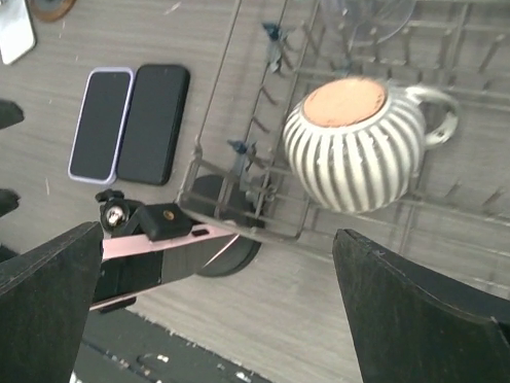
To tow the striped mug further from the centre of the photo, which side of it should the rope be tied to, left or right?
right

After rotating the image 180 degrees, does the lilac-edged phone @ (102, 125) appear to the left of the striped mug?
no

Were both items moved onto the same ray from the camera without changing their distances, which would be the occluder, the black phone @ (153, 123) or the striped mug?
the striped mug

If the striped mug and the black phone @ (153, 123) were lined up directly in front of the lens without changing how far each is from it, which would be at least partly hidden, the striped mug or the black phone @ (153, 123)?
the black phone

